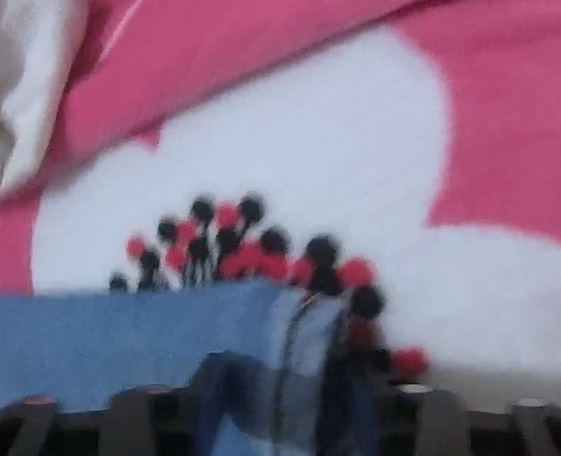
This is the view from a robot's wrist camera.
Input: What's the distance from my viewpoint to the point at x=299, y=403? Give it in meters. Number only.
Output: 0.121
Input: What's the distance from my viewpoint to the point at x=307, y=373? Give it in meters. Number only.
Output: 0.122
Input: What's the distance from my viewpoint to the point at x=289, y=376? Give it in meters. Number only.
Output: 0.123
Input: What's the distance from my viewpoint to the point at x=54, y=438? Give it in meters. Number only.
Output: 0.078
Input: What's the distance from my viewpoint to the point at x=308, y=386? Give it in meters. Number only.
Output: 0.121
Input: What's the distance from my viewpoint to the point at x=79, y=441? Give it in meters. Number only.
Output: 0.083
